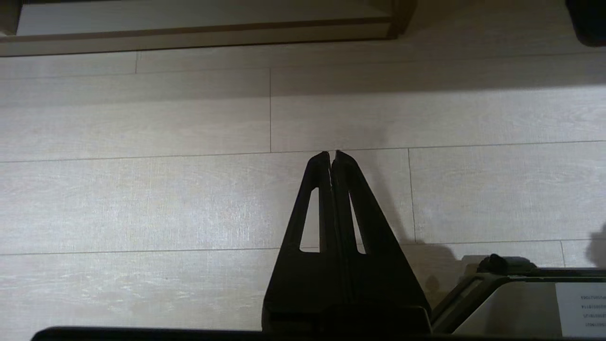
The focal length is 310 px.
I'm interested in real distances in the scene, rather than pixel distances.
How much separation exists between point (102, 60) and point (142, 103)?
147 millimetres

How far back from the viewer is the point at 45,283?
63.4 cm

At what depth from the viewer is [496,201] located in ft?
2.02

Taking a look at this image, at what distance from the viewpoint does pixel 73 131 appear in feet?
2.26

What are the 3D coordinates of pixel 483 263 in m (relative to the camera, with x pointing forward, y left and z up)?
(0.555, -0.329, -0.170)

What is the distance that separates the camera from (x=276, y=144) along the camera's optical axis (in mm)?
660

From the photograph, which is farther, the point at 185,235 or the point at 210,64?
the point at 210,64

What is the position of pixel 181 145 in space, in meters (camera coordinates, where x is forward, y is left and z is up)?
(0.670, 0.261, 0.054)

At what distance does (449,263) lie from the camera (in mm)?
600

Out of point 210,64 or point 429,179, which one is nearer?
point 429,179

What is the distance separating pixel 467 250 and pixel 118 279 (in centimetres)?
70.4

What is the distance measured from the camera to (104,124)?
68.7 centimetres

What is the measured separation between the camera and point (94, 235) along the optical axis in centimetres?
64.6

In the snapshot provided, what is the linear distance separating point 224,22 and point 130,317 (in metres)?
0.62

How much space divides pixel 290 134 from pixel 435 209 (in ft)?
1.10

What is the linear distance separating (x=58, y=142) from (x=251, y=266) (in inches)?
20.24

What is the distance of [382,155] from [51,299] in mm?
740

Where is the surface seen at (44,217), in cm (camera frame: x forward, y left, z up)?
(65.9, 55.3, -10.2)

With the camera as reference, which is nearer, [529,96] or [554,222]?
[554,222]

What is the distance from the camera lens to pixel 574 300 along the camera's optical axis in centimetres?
35.0

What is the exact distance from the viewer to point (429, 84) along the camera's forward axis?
26.17 inches
